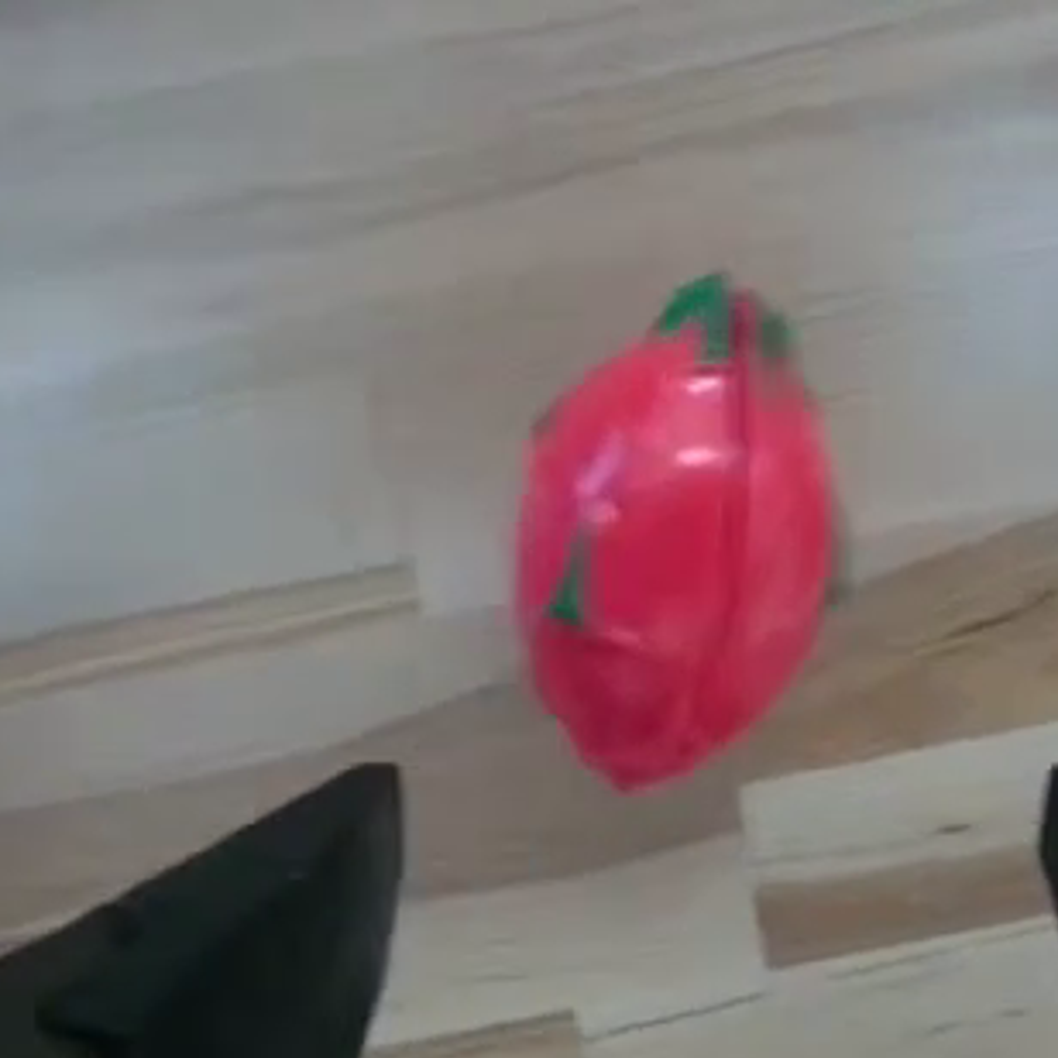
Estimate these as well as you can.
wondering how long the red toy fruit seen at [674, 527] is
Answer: 6.8 cm
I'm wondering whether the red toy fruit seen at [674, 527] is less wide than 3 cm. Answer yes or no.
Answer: no
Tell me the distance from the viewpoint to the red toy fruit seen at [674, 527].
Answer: 14.7 cm
